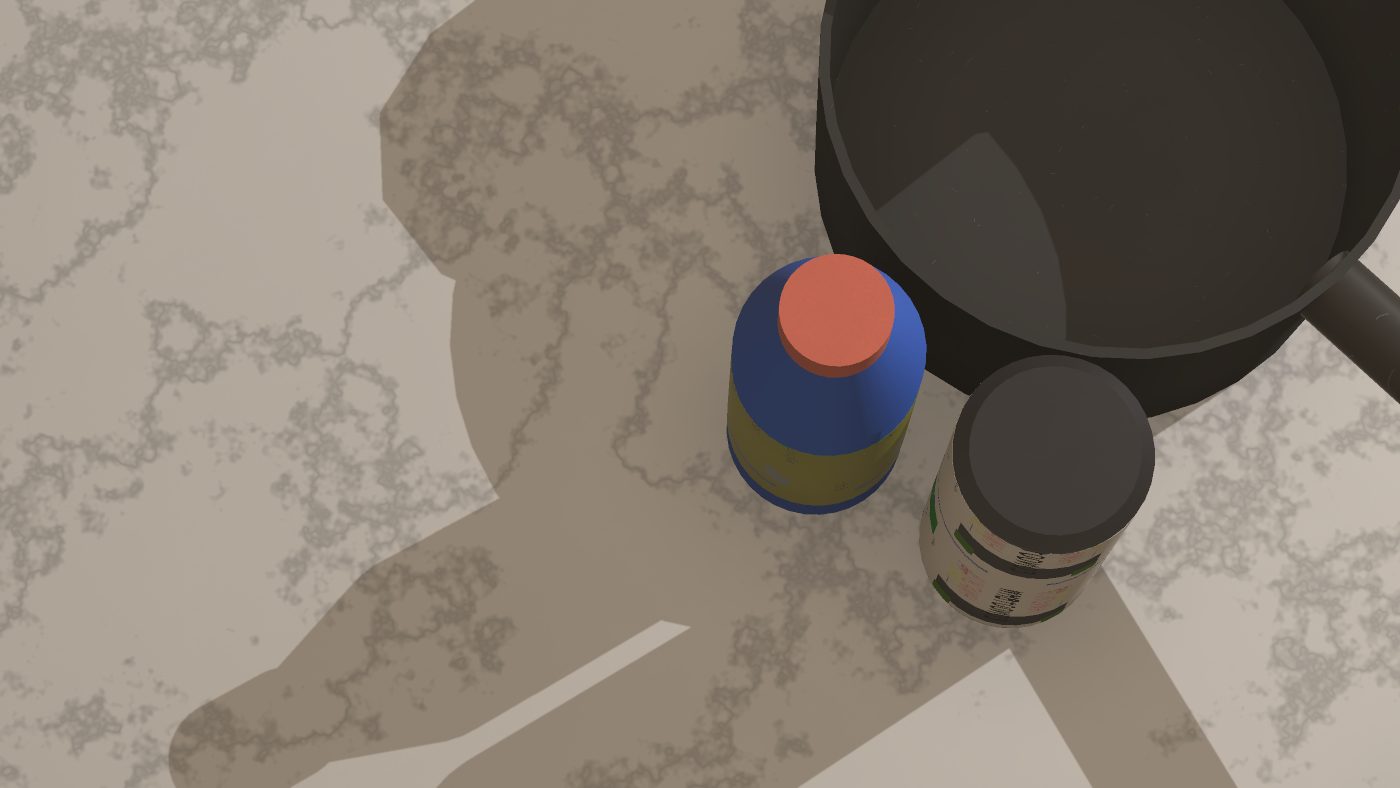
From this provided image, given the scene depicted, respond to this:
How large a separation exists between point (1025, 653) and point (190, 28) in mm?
318

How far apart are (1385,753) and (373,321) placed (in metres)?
0.327

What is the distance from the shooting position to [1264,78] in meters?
1.066

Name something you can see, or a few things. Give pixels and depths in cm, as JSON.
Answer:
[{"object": "bottle", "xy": [823, 383], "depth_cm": 92.0}]

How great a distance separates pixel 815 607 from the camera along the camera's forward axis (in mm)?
1034

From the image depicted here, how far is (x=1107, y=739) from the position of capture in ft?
3.365

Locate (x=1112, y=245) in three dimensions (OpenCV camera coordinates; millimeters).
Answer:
(125, -45, 1054)

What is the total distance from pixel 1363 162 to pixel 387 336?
0.296m

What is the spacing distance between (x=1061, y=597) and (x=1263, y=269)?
134mm

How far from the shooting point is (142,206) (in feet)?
3.474

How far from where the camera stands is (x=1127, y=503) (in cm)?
90.5

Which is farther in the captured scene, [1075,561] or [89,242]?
[89,242]

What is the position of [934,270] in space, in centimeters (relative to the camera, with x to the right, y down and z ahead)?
(7.1, -3.7, 105.2)

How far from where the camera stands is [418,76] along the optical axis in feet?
3.506

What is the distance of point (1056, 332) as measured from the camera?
104.8 centimetres

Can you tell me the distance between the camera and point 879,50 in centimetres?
106.7
